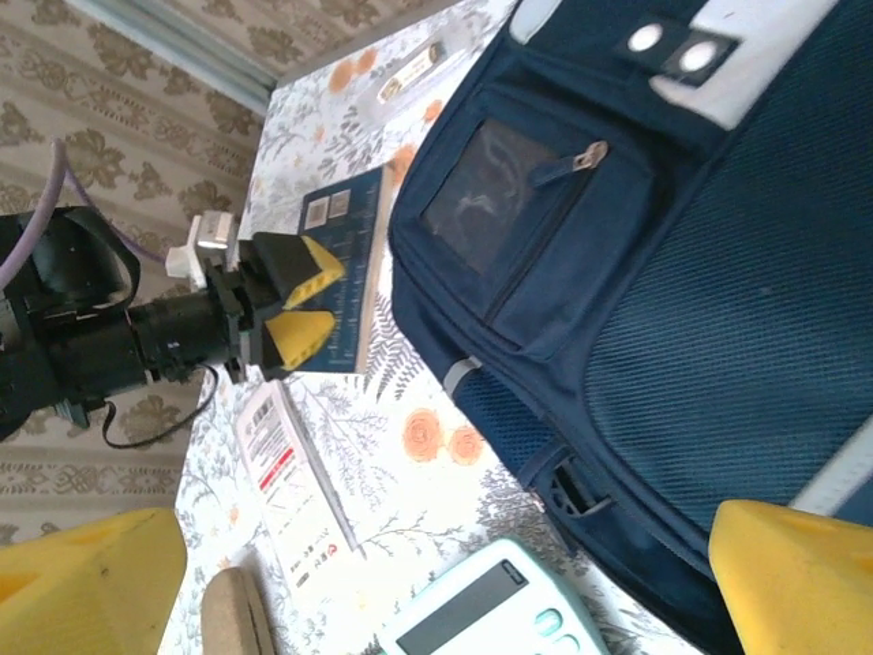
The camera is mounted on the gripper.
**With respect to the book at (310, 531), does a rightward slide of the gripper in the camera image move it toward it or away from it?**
away from it

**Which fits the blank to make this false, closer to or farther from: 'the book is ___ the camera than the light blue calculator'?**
closer to

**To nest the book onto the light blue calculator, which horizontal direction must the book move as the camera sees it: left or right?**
right

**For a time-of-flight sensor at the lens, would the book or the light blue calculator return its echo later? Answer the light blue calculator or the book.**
the book

